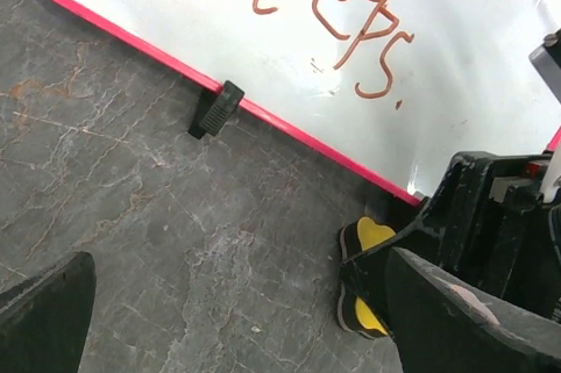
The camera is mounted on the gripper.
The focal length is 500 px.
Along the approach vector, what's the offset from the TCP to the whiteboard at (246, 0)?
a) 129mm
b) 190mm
b)
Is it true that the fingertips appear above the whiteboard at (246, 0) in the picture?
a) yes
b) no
b)
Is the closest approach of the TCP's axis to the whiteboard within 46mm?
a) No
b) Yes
b)
